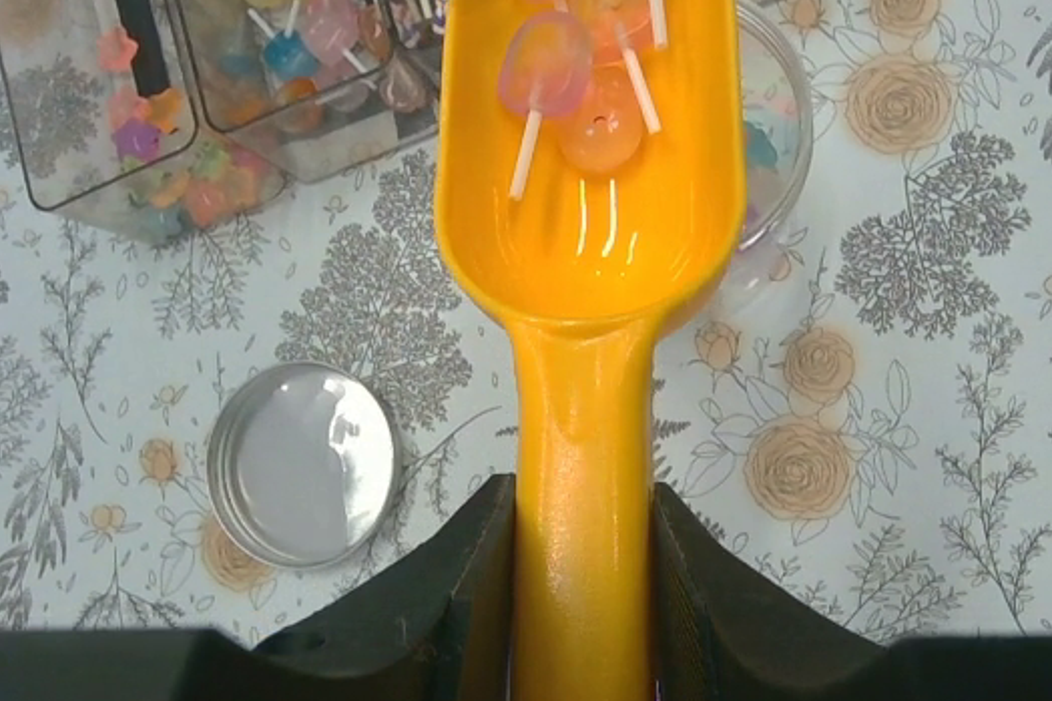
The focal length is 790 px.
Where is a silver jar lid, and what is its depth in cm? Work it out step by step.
Position in the image: (302, 458)
Edges: (303, 362), (303, 567)
Size in pixels = 567 − 362 = 205 px
Actual size ≈ 8.8 cm
Depth = focal length × actual size ÷ size in pixels = 790 × 8.8 ÷ 205 = 33.9 cm
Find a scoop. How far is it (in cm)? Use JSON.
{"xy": [591, 268], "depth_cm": 16.1}
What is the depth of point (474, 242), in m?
0.152
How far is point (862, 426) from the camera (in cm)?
29.9
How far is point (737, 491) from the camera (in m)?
0.306
